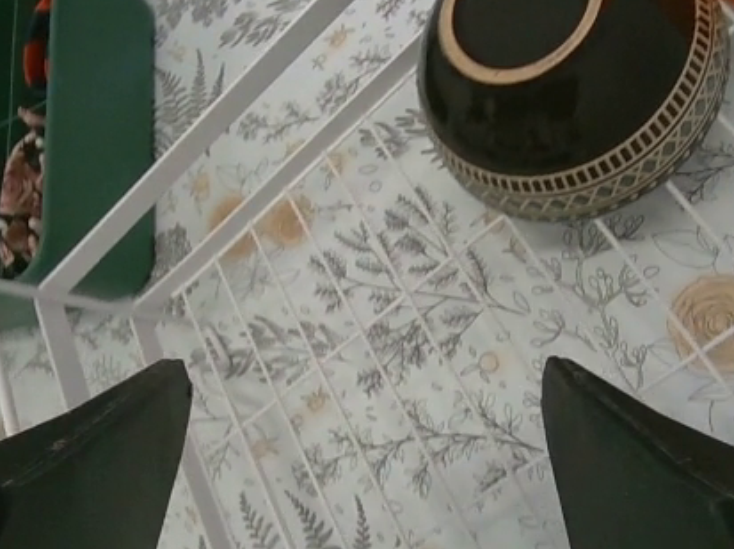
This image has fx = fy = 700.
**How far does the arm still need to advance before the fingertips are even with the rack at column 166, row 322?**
Estimated 17.3 cm.

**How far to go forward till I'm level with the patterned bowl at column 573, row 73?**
Roughly 10.2 cm ahead of the tips.

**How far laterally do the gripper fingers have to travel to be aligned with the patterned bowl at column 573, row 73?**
Roughly 6.2 cm to the right.

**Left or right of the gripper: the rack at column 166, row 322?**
Pretty sure it's left.

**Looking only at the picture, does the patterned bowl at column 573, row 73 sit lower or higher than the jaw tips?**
In the picture, the patterned bowl at column 573, row 73 appears higher than the jaw tips.

